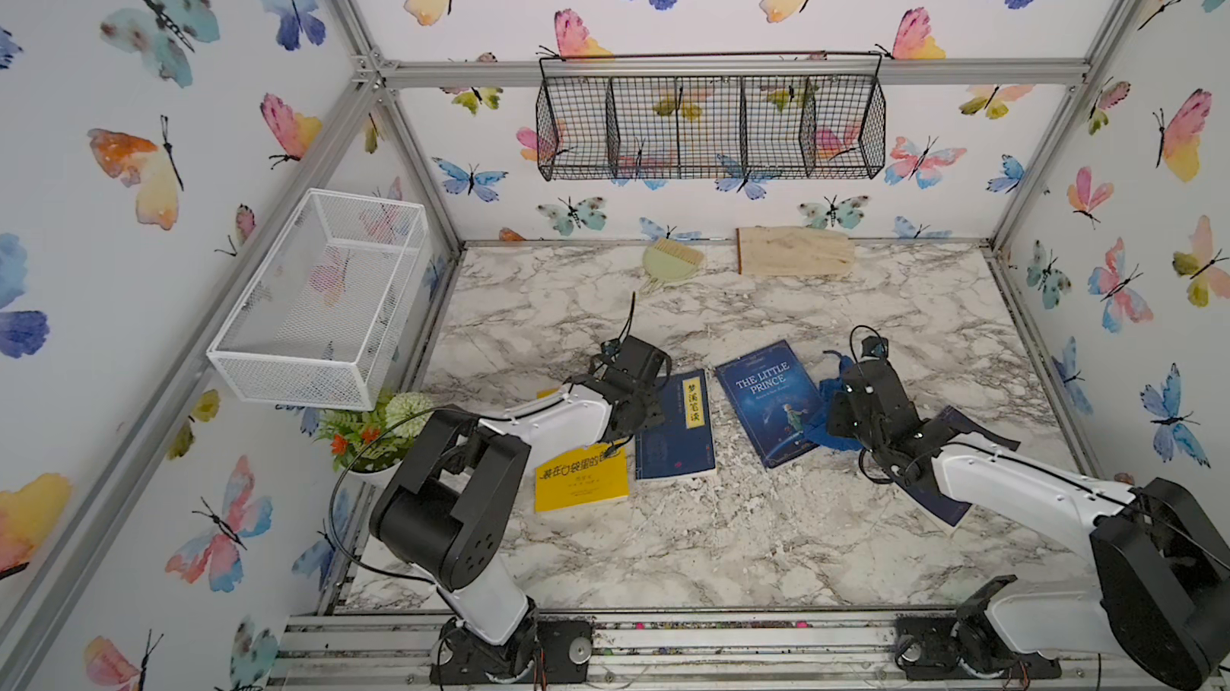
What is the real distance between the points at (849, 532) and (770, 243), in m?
0.59
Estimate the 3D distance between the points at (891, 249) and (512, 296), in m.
0.80
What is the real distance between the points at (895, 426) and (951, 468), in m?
0.10
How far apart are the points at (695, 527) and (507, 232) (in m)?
0.75
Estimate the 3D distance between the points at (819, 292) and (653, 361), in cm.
49.4
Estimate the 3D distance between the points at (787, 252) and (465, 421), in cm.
82.9
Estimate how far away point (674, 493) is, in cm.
89.3
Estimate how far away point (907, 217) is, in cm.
123.9
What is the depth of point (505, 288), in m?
1.16
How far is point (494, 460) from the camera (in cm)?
47.6
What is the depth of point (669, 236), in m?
1.27
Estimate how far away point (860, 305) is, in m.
1.14
